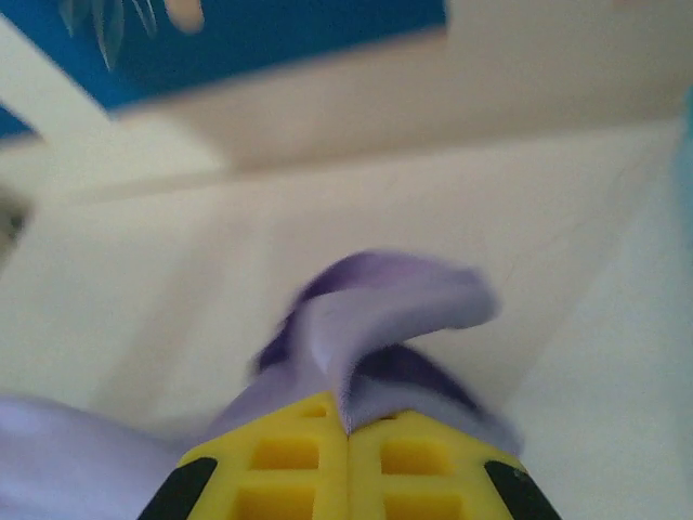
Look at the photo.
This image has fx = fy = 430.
(1) Give me the depth of point (95, 243). Measure in centimeters. Format: JSON
Solution: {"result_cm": 61.6}
(2) What's the depth of point (617, 341) in this frame? Measure in centimeters. Format: JSON
Solution: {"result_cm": 32.3}
(3) Compute the norm of the vector from point (195, 453) to point (157, 380). Measure in centimeters. Format: JSON
Solution: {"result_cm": 44.3}
(4) Say whether point (157, 380) is located less than 70 centimetres from the camera that shot this. Format: JSON
Solution: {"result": true}
(5) Give me the range from the camera to point (493, 389). Measure in centimeters. Format: JSON
Solution: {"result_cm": 33.8}
